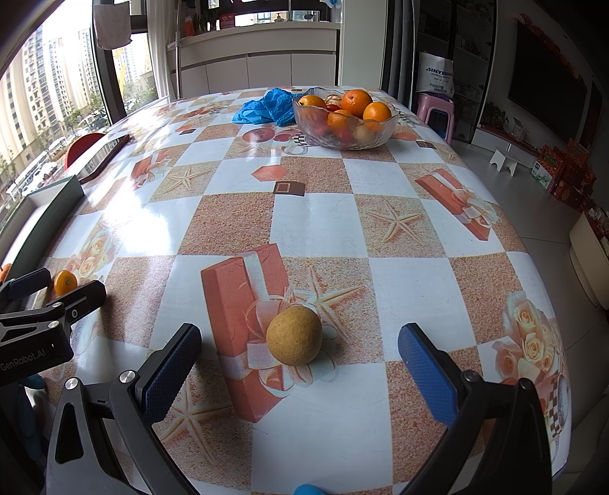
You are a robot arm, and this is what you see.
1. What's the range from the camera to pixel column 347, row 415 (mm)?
89 mm
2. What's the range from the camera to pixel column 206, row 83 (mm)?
1171 mm
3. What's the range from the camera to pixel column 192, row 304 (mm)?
124 mm
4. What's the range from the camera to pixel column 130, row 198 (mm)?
195 mm
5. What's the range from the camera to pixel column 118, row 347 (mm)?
103 mm
